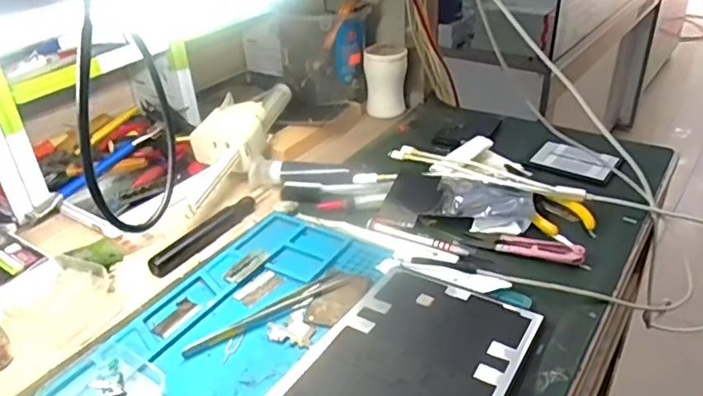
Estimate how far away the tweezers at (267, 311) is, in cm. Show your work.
Edge pixels: (181, 353), (350, 274)
Real size across the line of sight ≈ 13.8 cm
Size in the image = √((350 − 181)² + (353 − 274)²) = 187 px
Focal length ≈ 570 px
Distance = focal length × real size / size in the image = 570 × 13.8 / 187 = 42.1 cm
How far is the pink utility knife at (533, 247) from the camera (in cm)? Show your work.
Edge pixels: (467, 236), (585, 256)
Real size across the line of sight ≈ 10.3 cm
Size in the image = √((585 − 467)² + (256 − 236)²) = 120 px
Distance = focal length × real size / size in the image = 570 × 10.3 / 120 = 48.9 cm
